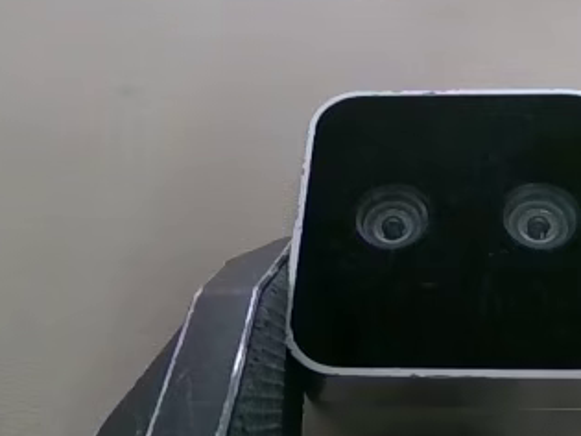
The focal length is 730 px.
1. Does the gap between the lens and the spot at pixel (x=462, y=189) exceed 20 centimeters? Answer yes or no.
No
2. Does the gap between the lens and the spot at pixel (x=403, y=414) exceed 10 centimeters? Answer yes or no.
No
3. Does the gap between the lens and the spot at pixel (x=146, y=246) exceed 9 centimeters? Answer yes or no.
Yes
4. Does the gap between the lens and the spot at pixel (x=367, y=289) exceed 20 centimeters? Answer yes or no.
No
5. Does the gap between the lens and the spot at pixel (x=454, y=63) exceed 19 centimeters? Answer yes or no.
No
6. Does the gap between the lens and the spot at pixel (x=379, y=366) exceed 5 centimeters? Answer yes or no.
Yes
